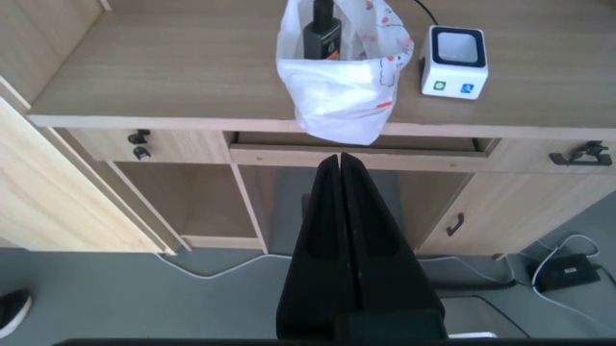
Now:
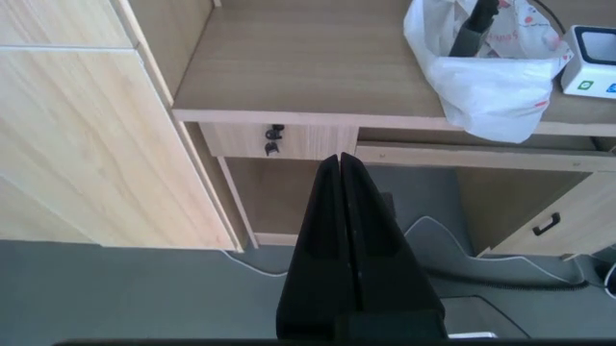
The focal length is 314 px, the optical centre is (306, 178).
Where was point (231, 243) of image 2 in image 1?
[155, 246]
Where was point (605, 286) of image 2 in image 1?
[533, 285]
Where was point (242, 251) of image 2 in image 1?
[174, 253]
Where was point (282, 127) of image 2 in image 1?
[148, 131]
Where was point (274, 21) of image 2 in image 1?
[158, 26]
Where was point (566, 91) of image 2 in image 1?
[424, 92]
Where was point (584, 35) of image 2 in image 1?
[441, 35]
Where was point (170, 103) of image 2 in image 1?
[27, 108]
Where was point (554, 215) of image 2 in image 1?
[460, 215]
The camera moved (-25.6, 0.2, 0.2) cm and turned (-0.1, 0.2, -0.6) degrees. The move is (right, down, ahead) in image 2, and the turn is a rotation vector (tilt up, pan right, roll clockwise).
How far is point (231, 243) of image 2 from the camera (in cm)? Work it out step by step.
In image 1: (155, 246)
Lens distortion: small
Without the rotation = (155, 246) rotated by (0.1, -0.2, 0.6) degrees = (153, 244)
Parallax in x = 153 − 231 = -78 px
Pixels from centre = 153 − 306 = -153 px
Depth = (focal length × move right − pixels from centre × move ahead) ÷ parallax = (314 × (-25.6) − (-153) × 0.2) ÷ (-78) = (-8038.4 − (-30.6)) ÷ (-78) = -8007.8 ÷ (-78) = 102.7 cm
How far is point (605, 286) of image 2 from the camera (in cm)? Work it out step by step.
In image 1: (533, 285)
Lens distortion: small
Without the rotation = (533, 285) rotated by (0.1, -0.2, 0.6) degrees = (530, 286)
Parallax in x = 530 − 605 = -75 px
Pixels from centre = 530 − 306 = 224 px
Depth = (focal length × move right − pixels from centre × move ahead) ÷ parallax = (314 × (-25.6) − 224 × 0.2) ÷ (-75) = (-8038.4 − 44.8) ÷ (-75) = -8083.2 ÷ (-75) = 107.8 cm
